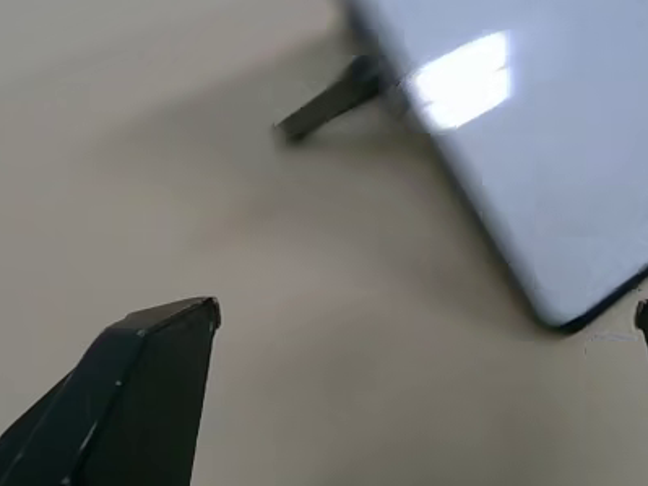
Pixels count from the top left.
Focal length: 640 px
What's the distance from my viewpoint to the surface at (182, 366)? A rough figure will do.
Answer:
9 centimetres
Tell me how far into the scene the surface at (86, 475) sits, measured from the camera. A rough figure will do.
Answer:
6 centimetres
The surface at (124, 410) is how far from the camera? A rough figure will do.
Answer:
7 centimetres
